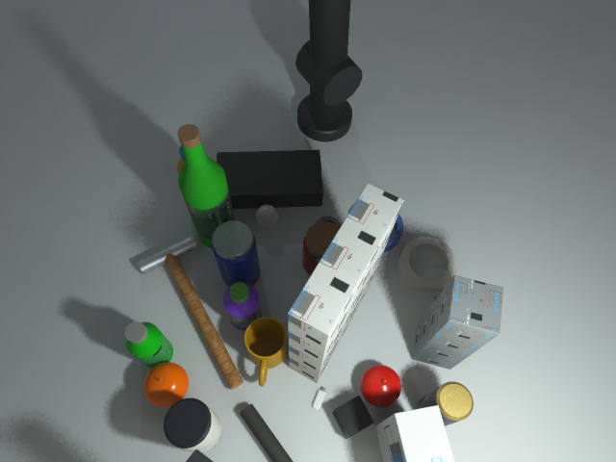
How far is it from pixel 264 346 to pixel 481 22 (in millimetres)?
1006

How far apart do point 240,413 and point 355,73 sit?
645mm

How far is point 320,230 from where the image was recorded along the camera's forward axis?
0.830 m

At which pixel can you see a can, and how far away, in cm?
(192, 425), 66.1 cm

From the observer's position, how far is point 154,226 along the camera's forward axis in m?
0.941

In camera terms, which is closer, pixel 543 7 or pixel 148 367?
pixel 148 367

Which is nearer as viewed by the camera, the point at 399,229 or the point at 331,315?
the point at 331,315

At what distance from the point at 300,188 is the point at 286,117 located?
0.748ft

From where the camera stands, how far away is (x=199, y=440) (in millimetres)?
654

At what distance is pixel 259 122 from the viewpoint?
42.14 inches

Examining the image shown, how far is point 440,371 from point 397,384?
11.0 cm

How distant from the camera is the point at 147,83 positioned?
1.116 meters

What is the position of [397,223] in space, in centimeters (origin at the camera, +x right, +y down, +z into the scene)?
(17.4, -1.4, 93.4)

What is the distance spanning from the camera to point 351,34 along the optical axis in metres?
1.214

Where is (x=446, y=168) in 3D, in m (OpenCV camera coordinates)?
(0.297, -0.134, 1.026)

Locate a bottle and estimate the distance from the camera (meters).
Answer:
(203,186), 0.745 meters

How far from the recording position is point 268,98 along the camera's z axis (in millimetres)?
1104

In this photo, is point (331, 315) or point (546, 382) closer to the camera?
point (331, 315)

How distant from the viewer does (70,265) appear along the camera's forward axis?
897mm
